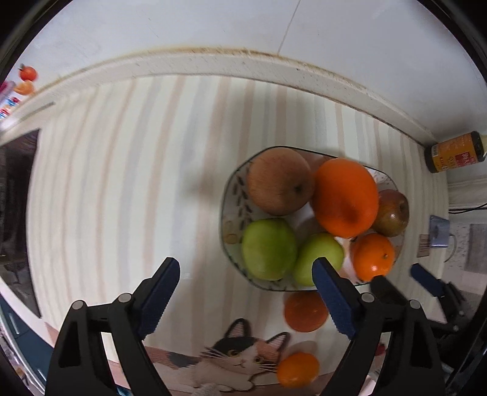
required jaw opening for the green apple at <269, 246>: 1.9 inches
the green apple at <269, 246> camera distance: 6.0 inches
